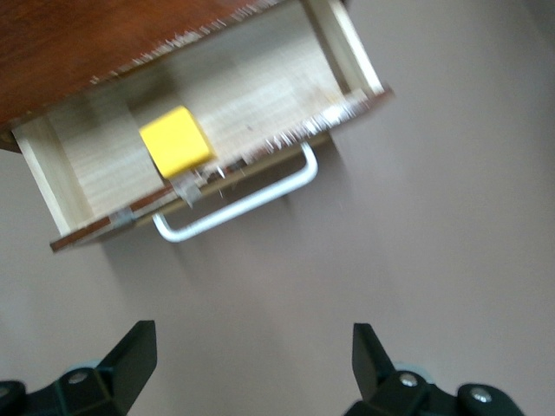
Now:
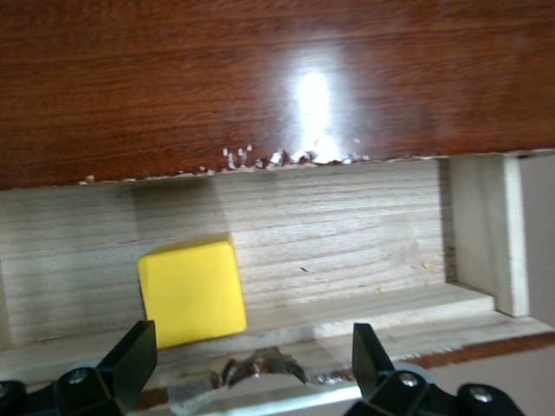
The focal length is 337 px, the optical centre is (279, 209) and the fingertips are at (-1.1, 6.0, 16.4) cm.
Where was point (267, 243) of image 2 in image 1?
[222, 120]
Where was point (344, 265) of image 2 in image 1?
[276, 119]
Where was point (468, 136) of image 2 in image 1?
out of view
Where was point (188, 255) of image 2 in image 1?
[164, 121]
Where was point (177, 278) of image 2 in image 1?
[163, 135]
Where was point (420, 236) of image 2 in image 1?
[318, 81]
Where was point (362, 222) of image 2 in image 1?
[277, 86]
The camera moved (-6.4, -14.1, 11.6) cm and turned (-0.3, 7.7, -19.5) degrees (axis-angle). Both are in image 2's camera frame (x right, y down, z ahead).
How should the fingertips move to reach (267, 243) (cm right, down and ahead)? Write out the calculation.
Same point in image 1: (222, 120)
Lens distortion: small
With the camera's turn undone = (222, 120) rotated by (0.3, -7.7, 19.5) degrees = (210, 94)
Parallax in y = 94 - 243 = -149 px
Pixels from centre = 94 - 209 = -115 px
Depth = (focal length * move down - pixels from centre * move ahead) / parallax = (337 * (-14.1) - (-115) * 11.6) / (-149) = (-4751.7 - (-1334)) / (-149) = -3417.7 / (-149) = 22.9 cm
Right of the camera = (x - centre x) * depth / focal length = (267 - 279) * 22.9 / 337 = -0.8 cm
Down from the camera = (y - centre y) * depth / focal length = (243 - 209) * 22.9 / 337 = 2.3 cm
Offset = (right, down, depth) - fingertips = (-0.8, 2.3, 22.9) - (-1.1, 6.0, 16.4) = (0.3, -3.7, 6.5) cm
Between the fingers? no
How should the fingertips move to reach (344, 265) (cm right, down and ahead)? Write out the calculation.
Same point in image 1: (276, 119)
Lens distortion: small
With the camera's turn undone = (276, 119) rotated by (0.3, -7.7, 19.5) degrees = (262, 113)
Parallax in y = 113 - 265 = -152 px
Pixels from centre = 113 - 209 = -96 px
Depth = (focal length * move down - pixels from centre * move ahead) / parallax = (337 * (-14.1) - (-96) * 11.6) / (-152) = (-4751.7 - (-1113.6)) / (-152) = -3638.1 / (-152) = 23.9 cm
Right of the camera = (x - centre x) * depth / focal length = (344 - 279) * 23.9 / 337 = 4.6 cm
Down from the camera = (y - centre y) * depth / focal length = (265 - 209) * 23.9 / 337 = 4.0 cm
Offset = (right, down, depth) - fingertips = (4.6, 4.0, 23.9) - (-1.1, 6.0, 16.4) = (5.7, -2.0, 7.5) cm
Between the fingers? no
